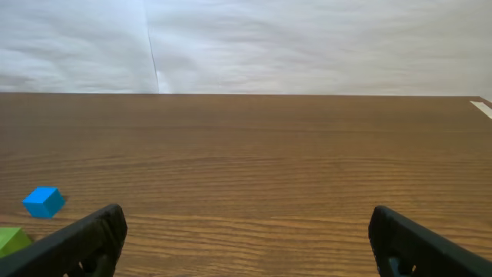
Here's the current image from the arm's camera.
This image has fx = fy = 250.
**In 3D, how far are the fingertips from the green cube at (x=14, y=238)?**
295 millimetres

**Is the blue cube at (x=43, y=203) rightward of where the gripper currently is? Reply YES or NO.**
NO

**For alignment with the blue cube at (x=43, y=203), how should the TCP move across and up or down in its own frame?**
244 millimetres to the left, then 134 millimetres down

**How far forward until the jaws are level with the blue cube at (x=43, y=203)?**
150 millimetres

